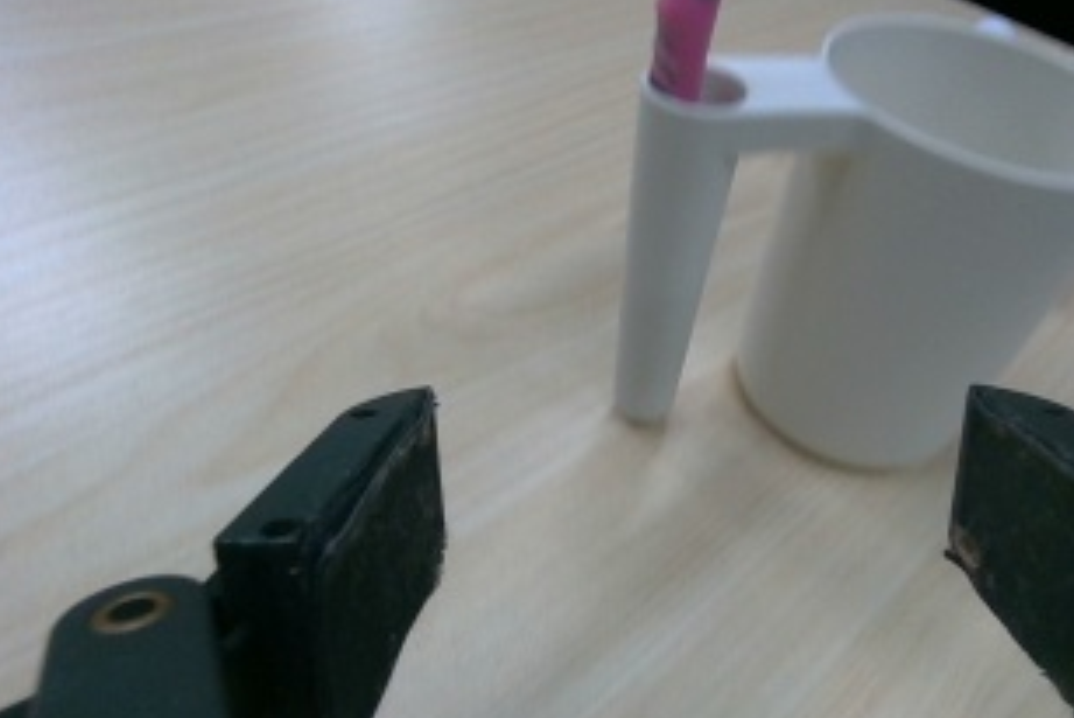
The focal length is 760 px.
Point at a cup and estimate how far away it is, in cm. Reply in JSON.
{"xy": [942, 253], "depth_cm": 16.1}
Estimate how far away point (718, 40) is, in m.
0.408
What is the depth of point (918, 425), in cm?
20.2
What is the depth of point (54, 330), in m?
0.209
